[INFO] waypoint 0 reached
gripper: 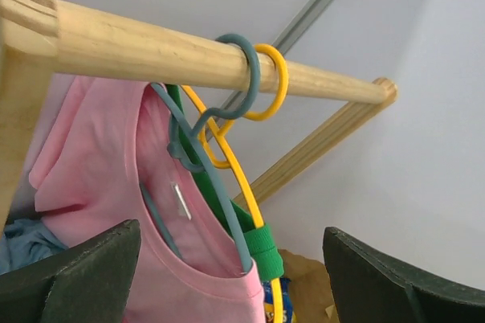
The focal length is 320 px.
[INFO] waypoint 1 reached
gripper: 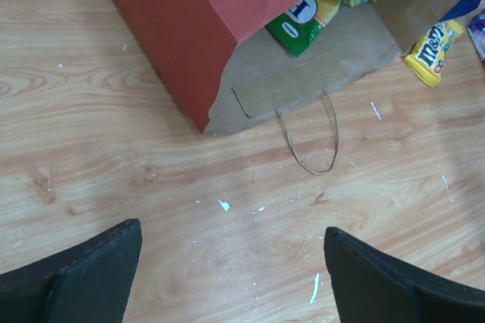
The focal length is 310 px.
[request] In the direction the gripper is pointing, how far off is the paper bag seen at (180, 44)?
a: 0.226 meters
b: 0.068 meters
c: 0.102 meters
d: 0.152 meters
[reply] d
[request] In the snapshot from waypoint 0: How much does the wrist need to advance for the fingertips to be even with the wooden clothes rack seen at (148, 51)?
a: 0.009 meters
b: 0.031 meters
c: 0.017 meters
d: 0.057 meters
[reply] d
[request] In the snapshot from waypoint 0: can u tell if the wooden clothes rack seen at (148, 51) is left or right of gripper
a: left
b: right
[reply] a
